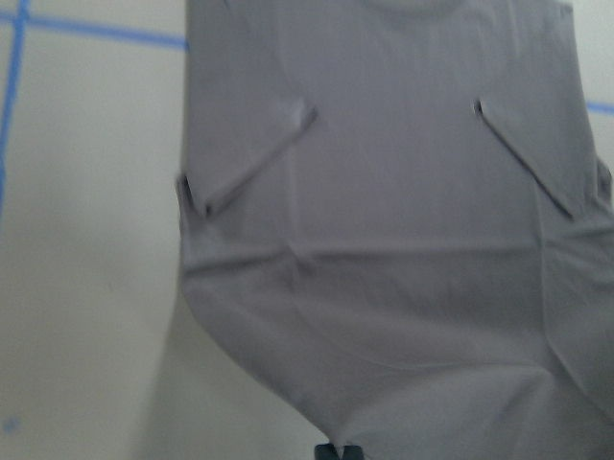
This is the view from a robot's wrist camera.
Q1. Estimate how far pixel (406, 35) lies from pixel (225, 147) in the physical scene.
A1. Approximately 243 mm

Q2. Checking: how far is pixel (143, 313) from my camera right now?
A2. Approximately 399 mm

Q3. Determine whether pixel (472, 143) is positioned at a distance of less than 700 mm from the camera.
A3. Yes

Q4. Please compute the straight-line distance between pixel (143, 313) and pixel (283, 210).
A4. Approximately 160 mm

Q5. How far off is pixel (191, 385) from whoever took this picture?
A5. Approximately 399 mm

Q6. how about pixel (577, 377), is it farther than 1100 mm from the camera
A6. No

